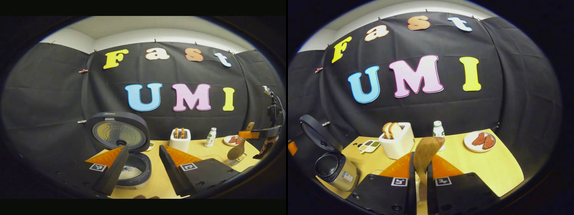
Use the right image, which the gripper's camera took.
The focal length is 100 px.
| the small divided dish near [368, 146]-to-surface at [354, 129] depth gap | 0.161 meters. |
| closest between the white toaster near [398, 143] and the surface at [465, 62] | The white toaster near [398, 143]. |
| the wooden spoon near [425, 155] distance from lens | 0.086 meters. |
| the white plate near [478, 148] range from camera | 0.452 meters. |
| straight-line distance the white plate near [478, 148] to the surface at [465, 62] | 0.680 meters. |
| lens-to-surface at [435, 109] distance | 0.728 meters. |
